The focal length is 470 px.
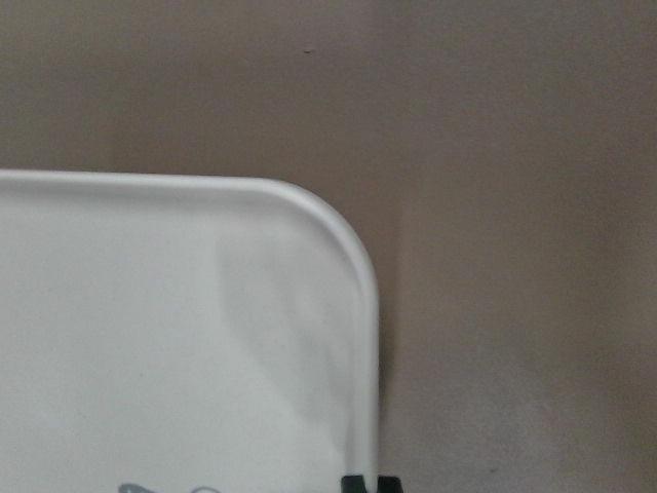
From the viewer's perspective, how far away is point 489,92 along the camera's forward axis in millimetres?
205

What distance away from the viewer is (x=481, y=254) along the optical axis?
0.732ft

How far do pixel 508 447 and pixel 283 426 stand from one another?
119mm

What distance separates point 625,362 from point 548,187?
8.7cm

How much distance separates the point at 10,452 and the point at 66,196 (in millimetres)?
124

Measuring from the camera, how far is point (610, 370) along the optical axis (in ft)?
0.711

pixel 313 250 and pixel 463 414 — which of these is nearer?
pixel 313 250

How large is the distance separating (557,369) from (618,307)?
0.040 metres

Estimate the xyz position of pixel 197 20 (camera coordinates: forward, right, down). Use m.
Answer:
(0.240, -0.067, -0.114)

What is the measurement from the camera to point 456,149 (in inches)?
8.47

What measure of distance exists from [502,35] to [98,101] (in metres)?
0.219

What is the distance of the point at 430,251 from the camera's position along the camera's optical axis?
231mm

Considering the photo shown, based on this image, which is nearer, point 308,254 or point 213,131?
point 308,254

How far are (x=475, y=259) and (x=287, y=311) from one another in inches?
3.61

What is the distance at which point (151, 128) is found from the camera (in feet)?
0.873

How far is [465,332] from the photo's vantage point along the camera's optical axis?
0.770 ft

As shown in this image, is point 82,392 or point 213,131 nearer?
point 82,392

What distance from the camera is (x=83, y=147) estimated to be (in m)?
0.286

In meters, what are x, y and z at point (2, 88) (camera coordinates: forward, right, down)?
(0.296, -0.205, -0.098)

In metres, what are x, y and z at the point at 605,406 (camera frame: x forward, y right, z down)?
(0.221, 0.129, 0.075)

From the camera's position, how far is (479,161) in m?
0.213
